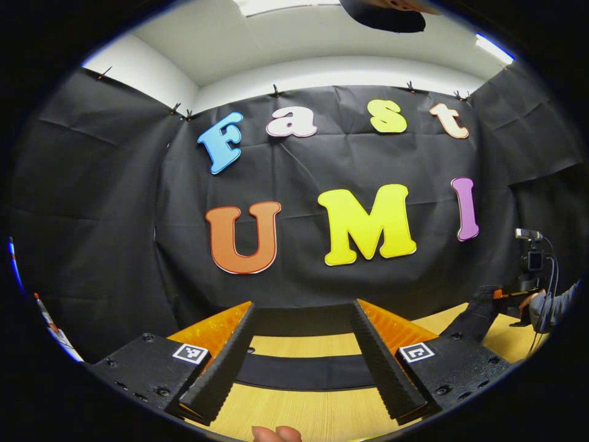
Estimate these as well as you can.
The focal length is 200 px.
Nearer to camera: the surface at <380, 210>, or the surface at <242, 138>?
=> the surface at <380, 210>
What distance separates the surface at <404, 185> from the camera? Report lengths in mm.
=> 723 millimetres
i need the depth for the surface at <241, 221>
Report lengths in mm.
=> 795 millimetres
Given 1000 millimetres, is the surface at <316, 317> nearer the camera than that? (yes/no)
=> yes
Where along the depth axis is the surface at <173, 263>, counting from the camera? Report lengths in mm.
=> 746 millimetres
How far away from the viewer does the surface at <267, 238> sit? Report lengths in mm.
=> 763 millimetres
